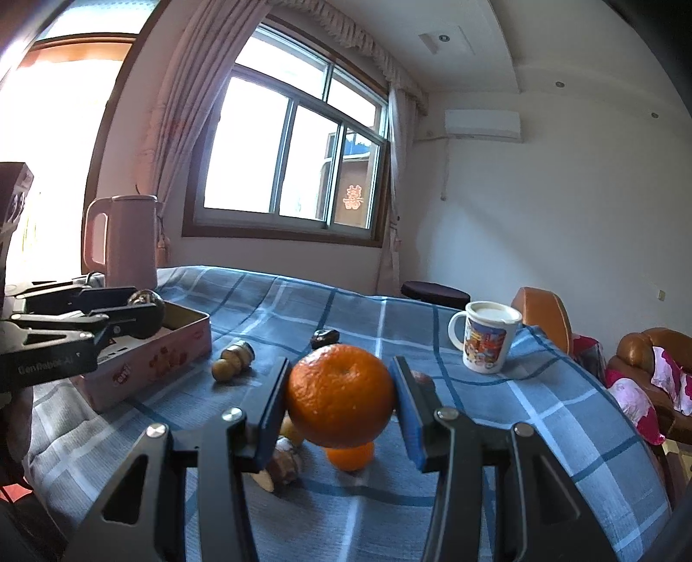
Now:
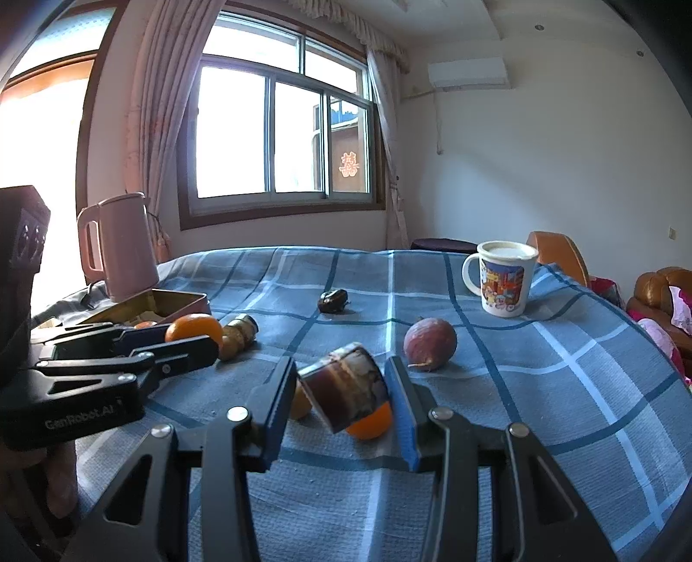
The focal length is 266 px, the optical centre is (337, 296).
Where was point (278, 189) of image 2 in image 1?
[281, 212]
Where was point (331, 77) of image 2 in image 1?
[352, 109]
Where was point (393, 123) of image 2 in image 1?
[403, 164]
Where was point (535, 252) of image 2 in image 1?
[519, 316]
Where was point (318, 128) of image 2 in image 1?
[330, 157]
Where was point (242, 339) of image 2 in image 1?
[240, 364]
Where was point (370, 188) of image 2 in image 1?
[370, 225]
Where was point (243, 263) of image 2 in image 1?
[242, 286]
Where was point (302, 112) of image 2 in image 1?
[317, 138]
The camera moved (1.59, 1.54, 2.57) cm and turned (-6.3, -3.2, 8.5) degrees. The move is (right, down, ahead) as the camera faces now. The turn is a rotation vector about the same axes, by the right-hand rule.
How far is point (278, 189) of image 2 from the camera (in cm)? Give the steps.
Match in image 1: (281, 212)
Lens distortion: too large to triangulate
Depth by eye ≈ 165.8 cm
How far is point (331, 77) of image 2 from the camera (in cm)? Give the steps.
Match in image 1: (352, 109)
Lens distortion: too large to triangulate
Depth by eye ≈ 174.7 cm
